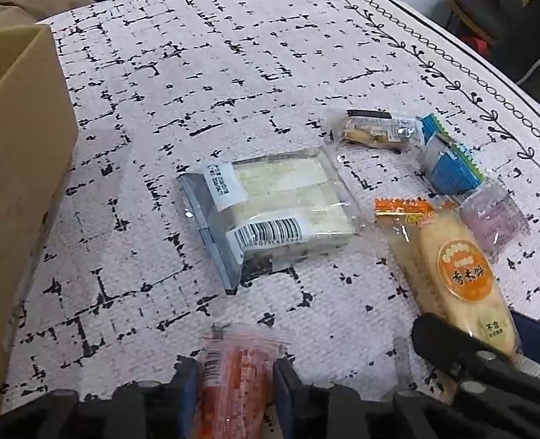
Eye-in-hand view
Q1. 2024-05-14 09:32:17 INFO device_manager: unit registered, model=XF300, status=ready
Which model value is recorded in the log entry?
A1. XF300

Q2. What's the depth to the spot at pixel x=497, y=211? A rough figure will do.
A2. Approximately 0.20 m.

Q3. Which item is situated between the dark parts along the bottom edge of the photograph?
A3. A red-orange packet

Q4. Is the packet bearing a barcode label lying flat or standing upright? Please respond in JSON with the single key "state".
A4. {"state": "lying flat"}

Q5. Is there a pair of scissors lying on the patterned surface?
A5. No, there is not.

